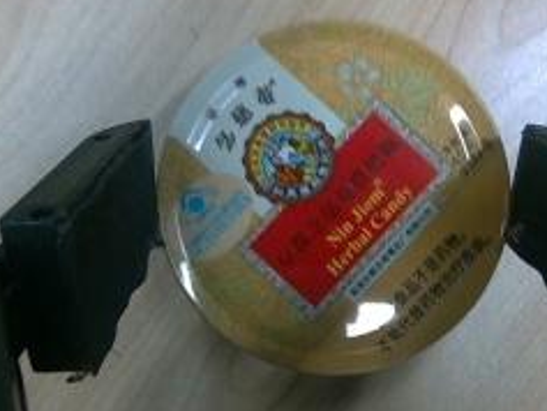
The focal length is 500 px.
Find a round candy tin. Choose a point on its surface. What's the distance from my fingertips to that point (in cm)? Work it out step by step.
Where the fingertips would meet: pixel (331, 172), depth: about 11.4 cm
Round candy tin: pixel (333, 176), depth: about 9.7 cm
Forward = object depth - fingertip depth = 9.7 - 11.4 = -1.7 cm
Right of the fingertips: about -0.1 cm
Down from the fingertips: about 0.0 cm
Distance = sqrt(forward^2 + right^2 + down^2) = sqrt((-1.7)^2 + (-0.1)^2 + 0.0^2) = 1.7 cm
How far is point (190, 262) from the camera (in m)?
0.086
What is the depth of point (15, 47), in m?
0.124
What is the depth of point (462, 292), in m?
0.098
